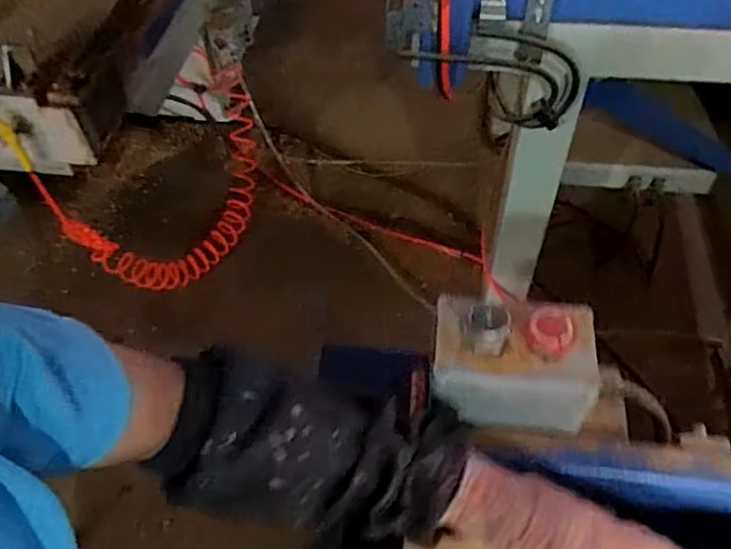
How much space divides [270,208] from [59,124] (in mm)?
754

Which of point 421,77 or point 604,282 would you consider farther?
point 604,282

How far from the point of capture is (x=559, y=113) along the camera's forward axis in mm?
1118

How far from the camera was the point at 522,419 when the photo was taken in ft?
1.730

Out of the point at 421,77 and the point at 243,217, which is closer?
the point at 421,77

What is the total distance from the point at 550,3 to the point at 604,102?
61.3 centimetres

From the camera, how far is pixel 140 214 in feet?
6.545

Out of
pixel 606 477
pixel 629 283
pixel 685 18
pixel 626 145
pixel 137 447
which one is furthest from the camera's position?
pixel 629 283

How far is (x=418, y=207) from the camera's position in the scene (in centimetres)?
202.3

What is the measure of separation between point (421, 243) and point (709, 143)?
0.769 m

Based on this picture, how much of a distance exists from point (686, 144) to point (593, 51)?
2.043 feet

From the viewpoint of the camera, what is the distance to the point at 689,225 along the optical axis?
1620mm

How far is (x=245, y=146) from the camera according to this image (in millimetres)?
2085

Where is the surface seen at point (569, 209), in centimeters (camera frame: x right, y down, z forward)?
(57.9, -18.3, 181.1)

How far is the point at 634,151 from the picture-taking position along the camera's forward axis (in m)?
1.570

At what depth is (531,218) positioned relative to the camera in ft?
4.725

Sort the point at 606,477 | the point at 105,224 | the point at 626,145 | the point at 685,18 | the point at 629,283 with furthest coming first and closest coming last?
the point at 105,224
the point at 629,283
the point at 626,145
the point at 685,18
the point at 606,477

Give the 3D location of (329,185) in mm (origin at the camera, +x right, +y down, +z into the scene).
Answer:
(-118, -294, 2109)

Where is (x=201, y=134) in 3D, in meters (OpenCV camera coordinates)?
(-0.561, -0.481, 2.182)

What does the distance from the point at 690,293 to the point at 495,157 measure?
74.1cm

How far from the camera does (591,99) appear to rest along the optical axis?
4.994ft

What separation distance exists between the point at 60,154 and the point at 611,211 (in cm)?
136.7
